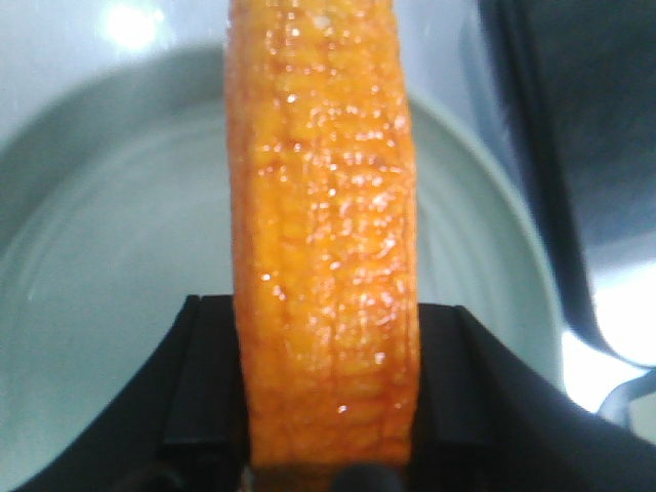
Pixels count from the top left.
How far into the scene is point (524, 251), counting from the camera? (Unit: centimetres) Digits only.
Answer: 15.8
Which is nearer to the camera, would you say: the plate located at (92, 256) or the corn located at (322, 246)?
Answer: corn
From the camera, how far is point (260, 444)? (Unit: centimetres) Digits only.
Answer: 8.2
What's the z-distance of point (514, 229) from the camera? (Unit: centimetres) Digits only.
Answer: 15.9
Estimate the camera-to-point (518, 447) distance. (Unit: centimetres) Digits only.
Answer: 7.3
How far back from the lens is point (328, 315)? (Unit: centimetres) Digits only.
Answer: 8.0
